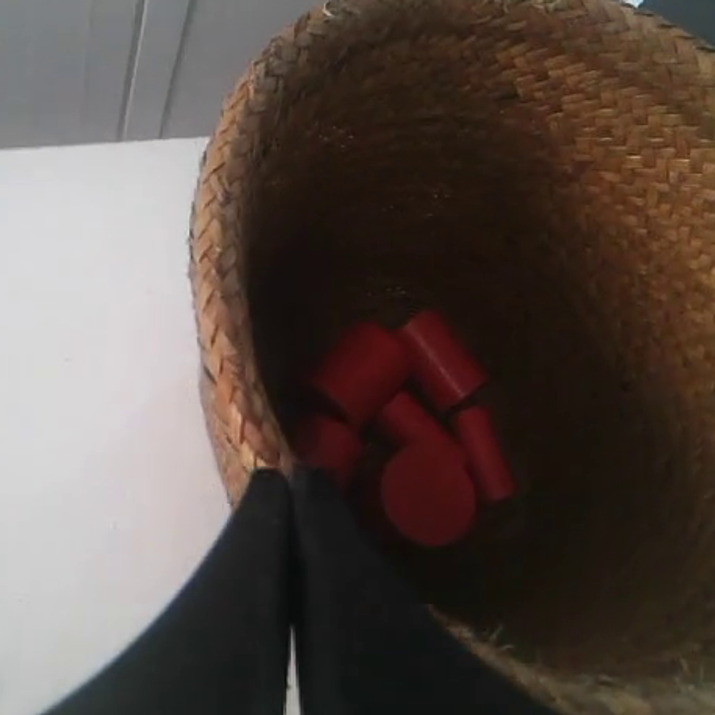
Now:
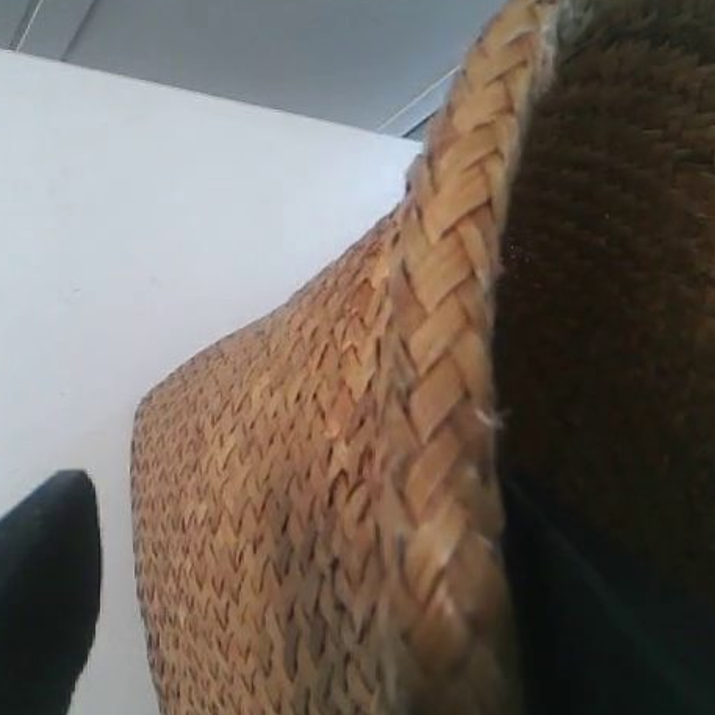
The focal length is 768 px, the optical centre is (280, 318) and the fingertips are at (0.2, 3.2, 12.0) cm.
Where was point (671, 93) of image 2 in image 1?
[455, 61]
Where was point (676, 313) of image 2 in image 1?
[561, 208]
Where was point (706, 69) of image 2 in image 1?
[468, 41]
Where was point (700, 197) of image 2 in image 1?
[527, 120]
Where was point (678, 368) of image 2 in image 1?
[579, 248]
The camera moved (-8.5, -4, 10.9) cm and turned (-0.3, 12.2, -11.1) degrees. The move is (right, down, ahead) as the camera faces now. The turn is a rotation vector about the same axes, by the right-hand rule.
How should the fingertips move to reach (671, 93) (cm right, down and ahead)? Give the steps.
In image 1: (455, 61)
Lens distortion: small
Without the rotation = (455, 61) rotated by (0.3, -12.2, 11.1) degrees = (334, 87)
Parallax in x = 334 - 671 = -337 px
Pixels from centre = 334 - 280 = 54 px
Depth = (focal length · move right - pixels from centre · move ahead) / parallax = (768 · (-8.5) - 54 · 10.9) / (-337) = (-6528 - 588.6) / (-337) = -7116.6 / (-337) = 21.1 cm
Right of the camera ≈ 10.6 cm
Down from the camera ≈ -6.1 cm
Offset = (right, down, depth) - fingertips = (10.6, -6.1, 21.1) - (0.2, 3.2, 12.0) = (10.4, -9.3, 9.1) cm
Is that point where the fingertips would close? no
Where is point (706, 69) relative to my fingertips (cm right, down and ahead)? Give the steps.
In image 1: (468, 41)
Lens distortion: small
Without the rotation = (468, 41) rotated by (0.3, -12.2, 11.1) degrees = (350, 71)
Parallax in x = 350 - 706 = -356 px
Pixels from centre = 350 - 280 = 70 px
Depth = (focal length · move right - pixels from centre · move ahead) / parallax = (768 · (-8.5) - 70 · 10.9) / (-356) = (-6528 - 763) / (-356) = -7291 / (-356) = 20.5 cm
Right of the camera ≈ 11.2 cm
Down from the camera ≈ -6.6 cm
Offset = (right, down, depth) - fingertips = (11.2, -6.6, 20.5) - (0.2, 3.2, 12.0) = (11.0, -9.8, 8.5) cm
Is that point where the fingertips would close? no
